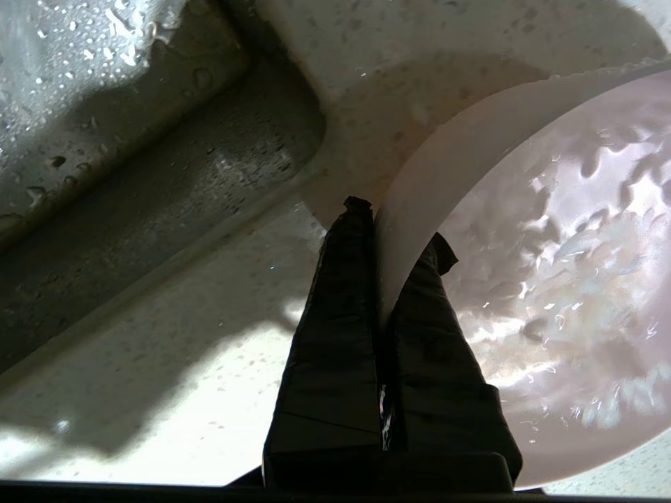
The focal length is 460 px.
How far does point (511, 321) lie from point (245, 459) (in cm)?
14.3

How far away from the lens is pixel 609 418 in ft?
0.555

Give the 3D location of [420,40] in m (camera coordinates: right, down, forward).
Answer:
(0.027, -0.066, 0.144)

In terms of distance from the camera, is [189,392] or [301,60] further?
[189,392]

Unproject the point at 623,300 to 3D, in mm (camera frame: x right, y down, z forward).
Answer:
(104, 18, 164)

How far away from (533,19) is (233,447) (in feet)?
0.706

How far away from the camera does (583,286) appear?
0.161 meters

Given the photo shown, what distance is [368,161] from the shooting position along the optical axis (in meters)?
0.159

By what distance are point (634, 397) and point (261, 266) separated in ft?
0.480

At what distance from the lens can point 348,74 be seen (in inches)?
5.65

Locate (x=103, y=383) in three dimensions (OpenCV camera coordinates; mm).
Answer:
(-93, 53, 180)

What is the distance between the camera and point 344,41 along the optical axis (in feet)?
0.453

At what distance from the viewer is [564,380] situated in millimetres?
171

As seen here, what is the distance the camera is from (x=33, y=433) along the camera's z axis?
0.608 ft

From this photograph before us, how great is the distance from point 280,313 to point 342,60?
9.7 cm

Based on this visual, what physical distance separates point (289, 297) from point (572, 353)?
10.9 cm

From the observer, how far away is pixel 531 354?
16.8 centimetres

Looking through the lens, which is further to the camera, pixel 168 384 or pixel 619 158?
pixel 168 384

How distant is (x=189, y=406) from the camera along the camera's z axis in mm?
197

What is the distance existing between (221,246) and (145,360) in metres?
0.060
